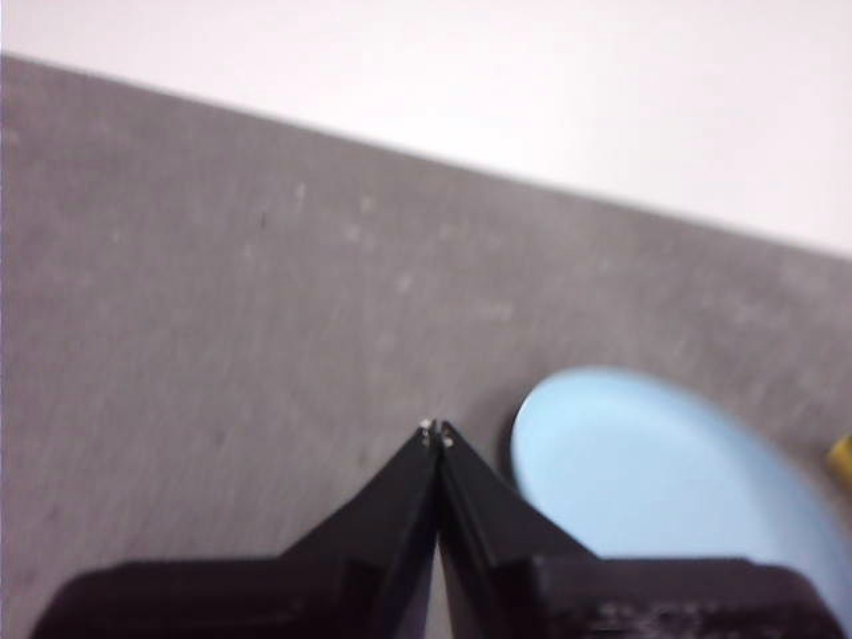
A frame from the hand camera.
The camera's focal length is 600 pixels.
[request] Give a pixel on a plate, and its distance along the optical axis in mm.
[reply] (654,465), 381 mm
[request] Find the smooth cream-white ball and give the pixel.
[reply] I can't answer that: there isn't a smooth cream-white ball in the photo.
